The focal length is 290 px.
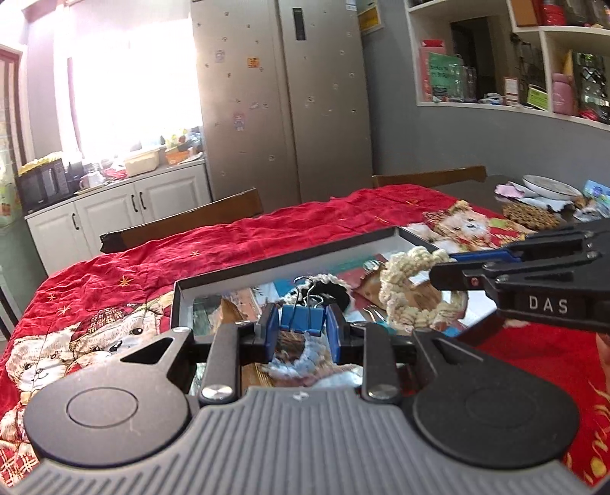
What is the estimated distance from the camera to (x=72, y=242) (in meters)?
1.395

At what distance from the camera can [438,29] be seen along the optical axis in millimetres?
1024

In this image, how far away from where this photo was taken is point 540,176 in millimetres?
669

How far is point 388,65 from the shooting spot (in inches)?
49.58

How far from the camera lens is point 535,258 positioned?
14.0cm

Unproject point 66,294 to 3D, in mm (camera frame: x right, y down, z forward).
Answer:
(-416, 93, 369)

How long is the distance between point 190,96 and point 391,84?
1364 millimetres

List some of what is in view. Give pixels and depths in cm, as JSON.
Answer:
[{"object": "blue binder clip", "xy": [303, 320], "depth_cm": 14.2}, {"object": "black scrunchie", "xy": [336, 290], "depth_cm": 27.1}]

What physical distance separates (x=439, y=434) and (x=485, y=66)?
316.1 cm

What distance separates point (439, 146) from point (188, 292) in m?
1.248

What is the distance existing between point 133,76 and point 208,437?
2303 mm

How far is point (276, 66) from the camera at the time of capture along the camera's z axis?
119.4 cm

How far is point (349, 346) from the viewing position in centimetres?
9.5

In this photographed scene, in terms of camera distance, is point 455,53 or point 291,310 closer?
point 291,310

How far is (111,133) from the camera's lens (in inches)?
64.86

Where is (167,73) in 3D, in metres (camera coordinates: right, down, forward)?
(-0.971, -1.225, 1.627)

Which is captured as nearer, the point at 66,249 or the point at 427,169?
the point at 427,169
